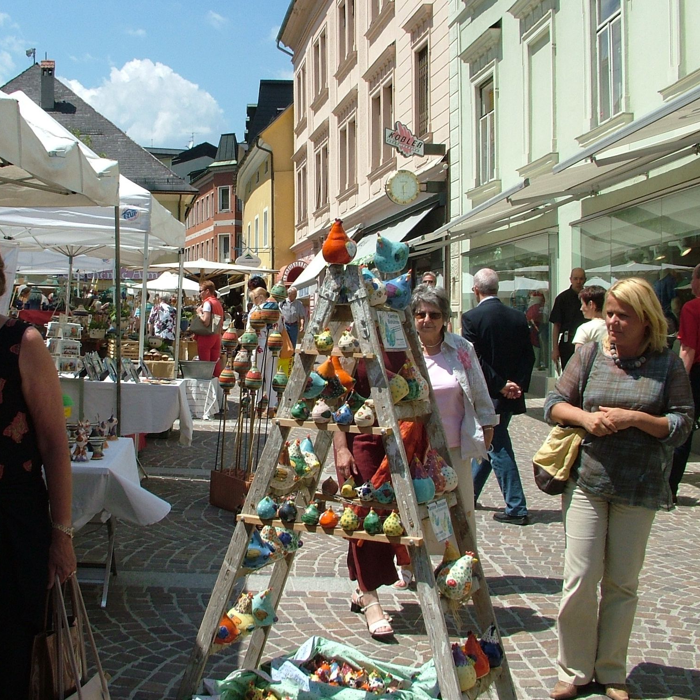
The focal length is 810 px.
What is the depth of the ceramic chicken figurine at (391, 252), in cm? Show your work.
Opposite edges: (384, 236), (384, 274)
Real size ≈ 14.2 cm
Apparent size = 274 - 236 = 38 px
Distance from the camera = focal length * real size / apparent size = 810 * 14.2 / 38 = 302.7 cm
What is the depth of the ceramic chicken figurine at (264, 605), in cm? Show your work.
Opposite edges: (260, 591), (268, 626)
Real size ≈ 13.5 cm
Apparent size = sqrt((268 - 260)^2 + (626 - 591)^2) = 36 px
Distance from the camera = focal length * real size / apparent size = 810 * 13.5 / 36 = 303.8 cm
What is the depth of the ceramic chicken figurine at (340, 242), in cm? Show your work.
Opposite edges: (339, 218), (339, 264)
Real size ≈ 16.6 cm
Apparent size = 264 - 218 = 46 px
Distance from the camera = focal length * real size / apparent size = 810 * 16.6 / 46 = 292.3 cm
